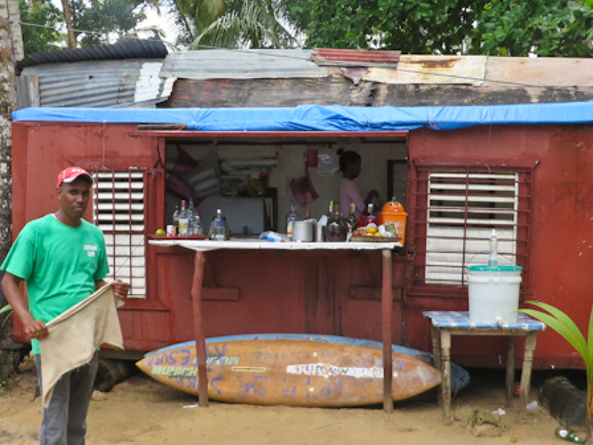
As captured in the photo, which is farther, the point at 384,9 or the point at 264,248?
the point at 384,9

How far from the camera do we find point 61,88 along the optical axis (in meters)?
6.77

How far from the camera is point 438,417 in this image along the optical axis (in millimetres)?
5489

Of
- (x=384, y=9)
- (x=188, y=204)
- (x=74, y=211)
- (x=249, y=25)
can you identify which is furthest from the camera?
(x=249, y=25)

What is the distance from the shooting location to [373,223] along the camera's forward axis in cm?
602

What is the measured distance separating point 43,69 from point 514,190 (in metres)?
4.83

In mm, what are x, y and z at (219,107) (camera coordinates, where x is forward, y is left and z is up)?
(6338, 730, 1076)

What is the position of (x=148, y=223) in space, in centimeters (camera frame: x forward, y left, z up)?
(610, 134, -1)

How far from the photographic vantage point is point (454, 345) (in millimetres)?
5919

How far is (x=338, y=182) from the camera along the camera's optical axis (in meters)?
8.36

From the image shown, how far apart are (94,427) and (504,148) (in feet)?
13.2

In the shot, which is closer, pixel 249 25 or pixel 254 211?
pixel 254 211

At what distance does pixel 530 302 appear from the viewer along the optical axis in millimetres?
5449

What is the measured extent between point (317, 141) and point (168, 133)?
2.72 m

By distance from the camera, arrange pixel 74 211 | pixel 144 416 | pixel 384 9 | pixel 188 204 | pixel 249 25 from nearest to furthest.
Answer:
pixel 74 211, pixel 144 416, pixel 188 204, pixel 384 9, pixel 249 25

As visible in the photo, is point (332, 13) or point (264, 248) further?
point (332, 13)

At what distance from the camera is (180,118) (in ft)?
19.6

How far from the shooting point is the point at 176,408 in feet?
18.8

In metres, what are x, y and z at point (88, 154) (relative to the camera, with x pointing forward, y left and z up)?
(6.15, 1.91, 0.63)

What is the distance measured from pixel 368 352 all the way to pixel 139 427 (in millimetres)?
1972

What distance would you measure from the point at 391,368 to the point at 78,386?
263cm

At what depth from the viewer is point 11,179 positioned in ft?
22.7

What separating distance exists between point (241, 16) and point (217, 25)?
0.73 metres
